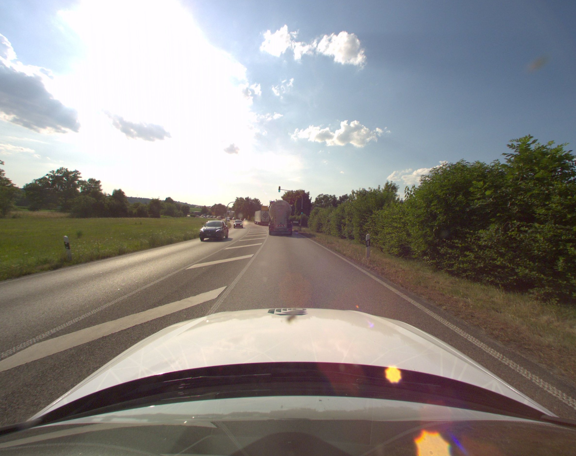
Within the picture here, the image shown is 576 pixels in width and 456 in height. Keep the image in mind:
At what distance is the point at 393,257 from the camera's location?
9774 mm

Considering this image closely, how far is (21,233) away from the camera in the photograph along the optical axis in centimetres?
1753

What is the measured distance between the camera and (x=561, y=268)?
4.66 meters

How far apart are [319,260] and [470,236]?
473cm

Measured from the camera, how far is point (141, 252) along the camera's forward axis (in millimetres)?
11427

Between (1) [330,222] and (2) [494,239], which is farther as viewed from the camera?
(1) [330,222]

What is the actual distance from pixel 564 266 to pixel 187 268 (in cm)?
902

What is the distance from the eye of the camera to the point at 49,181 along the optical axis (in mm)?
69539

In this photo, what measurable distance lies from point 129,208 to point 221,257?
85832 mm

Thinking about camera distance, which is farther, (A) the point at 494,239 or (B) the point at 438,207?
(B) the point at 438,207

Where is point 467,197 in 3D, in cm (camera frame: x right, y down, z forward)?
(485, -82, 644)

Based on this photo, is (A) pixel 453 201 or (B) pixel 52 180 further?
(B) pixel 52 180

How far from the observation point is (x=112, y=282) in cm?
579

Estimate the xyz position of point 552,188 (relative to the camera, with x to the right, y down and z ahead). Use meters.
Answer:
(5.18, -0.77, 4.69)

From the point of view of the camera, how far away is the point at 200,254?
35.0ft

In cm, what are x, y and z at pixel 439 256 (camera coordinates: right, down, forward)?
(493, 91, 779)

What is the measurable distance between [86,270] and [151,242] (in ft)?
23.8

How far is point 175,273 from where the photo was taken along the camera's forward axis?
6.86 metres

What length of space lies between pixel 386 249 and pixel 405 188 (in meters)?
3.06

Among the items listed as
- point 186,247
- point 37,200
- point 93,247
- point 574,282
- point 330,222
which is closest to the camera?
point 574,282

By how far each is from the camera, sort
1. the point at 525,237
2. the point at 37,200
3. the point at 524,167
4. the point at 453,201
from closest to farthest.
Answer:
the point at 525,237 → the point at 524,167 → the point at 453,201 → the point at 37,200

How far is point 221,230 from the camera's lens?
19349 millimetres

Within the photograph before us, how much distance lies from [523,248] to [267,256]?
25.8 ft
